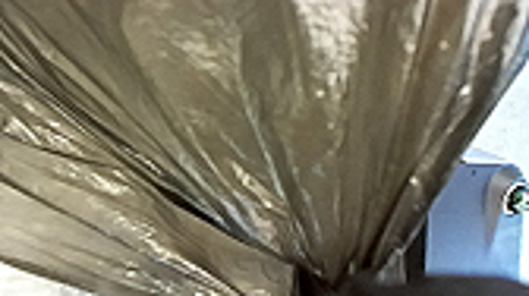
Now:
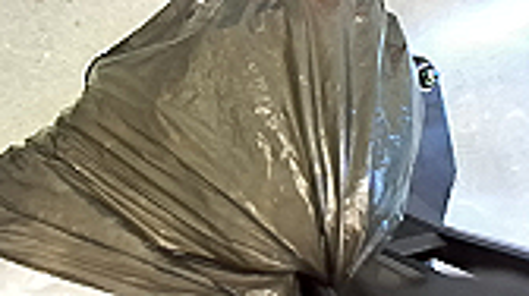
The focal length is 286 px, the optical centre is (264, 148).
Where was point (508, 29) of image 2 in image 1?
out of view
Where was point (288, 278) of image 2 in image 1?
out of view
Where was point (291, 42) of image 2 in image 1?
out of view
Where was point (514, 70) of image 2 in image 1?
out of view
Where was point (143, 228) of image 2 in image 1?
out of view
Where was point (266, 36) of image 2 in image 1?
out of view
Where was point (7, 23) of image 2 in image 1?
out of view
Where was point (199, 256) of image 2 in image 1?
out of view
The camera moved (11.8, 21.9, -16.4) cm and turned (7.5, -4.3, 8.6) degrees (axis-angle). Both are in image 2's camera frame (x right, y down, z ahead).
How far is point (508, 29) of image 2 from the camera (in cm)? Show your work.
Match in image 1: out of view, so can't triangulate
Depth by eye: about 112.8 cm
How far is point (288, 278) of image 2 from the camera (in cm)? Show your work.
Match in image 1: out of view, so can't triangulate
Depth by eye: about 12.1 cm
